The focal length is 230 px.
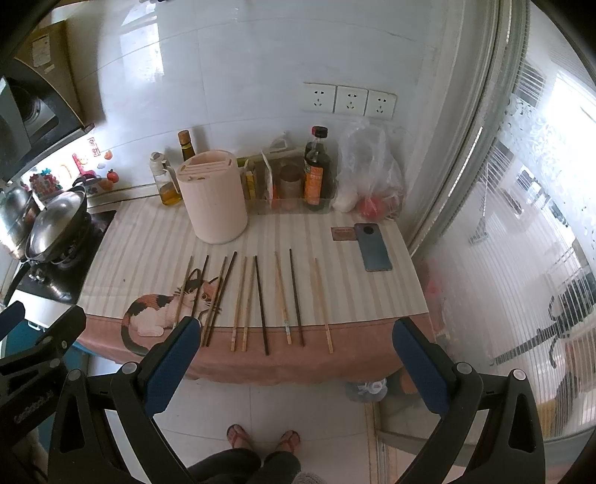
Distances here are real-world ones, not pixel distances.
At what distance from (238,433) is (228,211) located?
1025 mm

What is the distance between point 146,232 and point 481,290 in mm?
958

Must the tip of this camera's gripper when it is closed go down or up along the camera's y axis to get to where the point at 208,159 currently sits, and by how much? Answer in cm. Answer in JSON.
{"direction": "up", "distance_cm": 26.2}

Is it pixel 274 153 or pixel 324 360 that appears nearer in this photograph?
pixel 324 360

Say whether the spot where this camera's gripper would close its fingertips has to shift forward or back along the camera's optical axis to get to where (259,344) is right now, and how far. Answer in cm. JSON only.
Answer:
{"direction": "forward", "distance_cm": 30.9}

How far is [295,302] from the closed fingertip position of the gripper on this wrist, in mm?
376

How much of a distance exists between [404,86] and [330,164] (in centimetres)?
32.6

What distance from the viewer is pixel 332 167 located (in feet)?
1.928

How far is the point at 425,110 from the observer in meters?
0.458

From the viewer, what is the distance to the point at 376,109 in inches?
20.85

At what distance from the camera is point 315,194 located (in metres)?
0.613

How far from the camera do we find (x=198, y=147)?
23.54 inches

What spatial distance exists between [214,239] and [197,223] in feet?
0.200

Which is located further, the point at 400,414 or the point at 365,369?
the point at 400,414

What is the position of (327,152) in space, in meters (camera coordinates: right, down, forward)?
(0.077, -0.281, 0.601)

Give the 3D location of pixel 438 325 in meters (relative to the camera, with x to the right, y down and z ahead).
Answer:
(0.448, 0.236, 0.619)

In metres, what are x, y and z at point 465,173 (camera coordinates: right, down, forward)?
(0.422, -0.201, 0.451)

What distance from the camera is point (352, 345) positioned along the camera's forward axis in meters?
0.445

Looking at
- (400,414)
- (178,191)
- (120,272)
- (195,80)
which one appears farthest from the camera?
(400,414)

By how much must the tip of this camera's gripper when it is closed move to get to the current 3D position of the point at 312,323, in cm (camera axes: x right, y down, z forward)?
(2.7, 11.3, 34.3)

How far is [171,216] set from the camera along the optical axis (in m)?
0.639

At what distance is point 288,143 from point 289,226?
0.249 m

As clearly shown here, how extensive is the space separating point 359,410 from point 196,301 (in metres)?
1.002

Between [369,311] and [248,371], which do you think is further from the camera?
[369,311]

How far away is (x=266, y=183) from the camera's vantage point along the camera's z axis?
1.928 feet

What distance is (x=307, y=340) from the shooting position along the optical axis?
45.1cm

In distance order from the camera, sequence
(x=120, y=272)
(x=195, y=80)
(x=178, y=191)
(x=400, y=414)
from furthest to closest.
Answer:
(x=400, y=414), (x=178, y=191), (x=120, y=272), (x=195, y=80)
